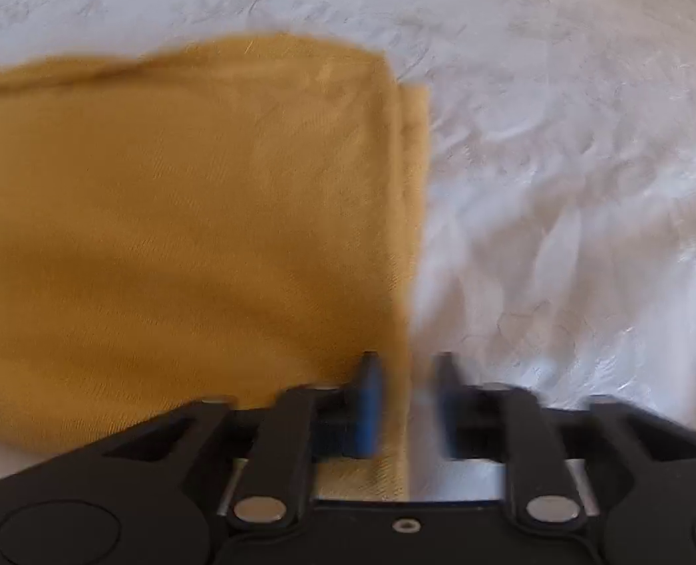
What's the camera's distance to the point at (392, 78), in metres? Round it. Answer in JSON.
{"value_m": 0.25}
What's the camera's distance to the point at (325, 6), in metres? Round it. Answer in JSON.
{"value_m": 0.32}
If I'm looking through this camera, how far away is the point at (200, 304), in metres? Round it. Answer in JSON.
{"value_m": 0.16}
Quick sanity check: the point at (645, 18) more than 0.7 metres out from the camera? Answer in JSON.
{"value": false}
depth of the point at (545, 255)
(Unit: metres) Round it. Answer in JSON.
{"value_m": 0.19}
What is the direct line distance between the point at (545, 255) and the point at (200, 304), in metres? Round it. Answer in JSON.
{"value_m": 0.14}
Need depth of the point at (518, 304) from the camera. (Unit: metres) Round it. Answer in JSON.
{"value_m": 0.18}
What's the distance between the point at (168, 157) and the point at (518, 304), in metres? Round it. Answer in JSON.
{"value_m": 0.16}
